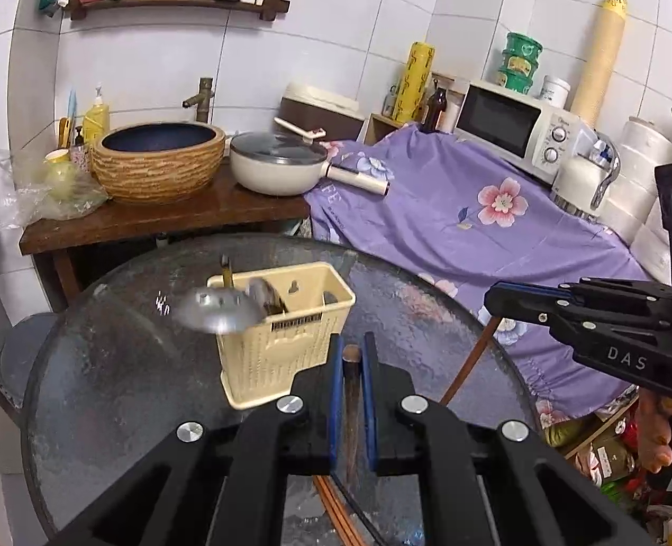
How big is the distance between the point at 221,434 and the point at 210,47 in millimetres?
1179

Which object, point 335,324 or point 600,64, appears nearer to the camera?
point 335,324

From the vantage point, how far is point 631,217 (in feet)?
2.08

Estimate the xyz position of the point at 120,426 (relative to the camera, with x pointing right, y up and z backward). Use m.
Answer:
(-0.266, -0.190, -0.300)

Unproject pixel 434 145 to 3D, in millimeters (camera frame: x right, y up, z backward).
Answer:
(358, 464, -1082)

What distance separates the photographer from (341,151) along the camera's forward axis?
0.98m

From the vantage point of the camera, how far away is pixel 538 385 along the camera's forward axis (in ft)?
2.45

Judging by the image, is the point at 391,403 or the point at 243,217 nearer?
the point at 391,403

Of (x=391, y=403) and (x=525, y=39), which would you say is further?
(x=525, y=39)

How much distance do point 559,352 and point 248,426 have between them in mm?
910

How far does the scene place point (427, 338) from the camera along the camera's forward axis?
548 millimetres

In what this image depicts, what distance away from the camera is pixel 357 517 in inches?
11.07

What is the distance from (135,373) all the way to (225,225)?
0.50 metres

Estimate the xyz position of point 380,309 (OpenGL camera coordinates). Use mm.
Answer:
(80, -68, -588)

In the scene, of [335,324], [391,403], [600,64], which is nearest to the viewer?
[391,403]

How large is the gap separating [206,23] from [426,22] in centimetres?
98.5

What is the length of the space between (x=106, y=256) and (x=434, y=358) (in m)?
1.03

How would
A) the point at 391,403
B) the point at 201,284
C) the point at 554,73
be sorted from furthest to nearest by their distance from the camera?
the point at 554,73 > the point at 201,284 > the point at 391,403

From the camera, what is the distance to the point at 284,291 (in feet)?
1.24

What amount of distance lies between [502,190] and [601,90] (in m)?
0.63

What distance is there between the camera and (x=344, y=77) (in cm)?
116.1

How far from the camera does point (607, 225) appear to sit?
2.274ft

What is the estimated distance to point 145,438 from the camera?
0.988 ft
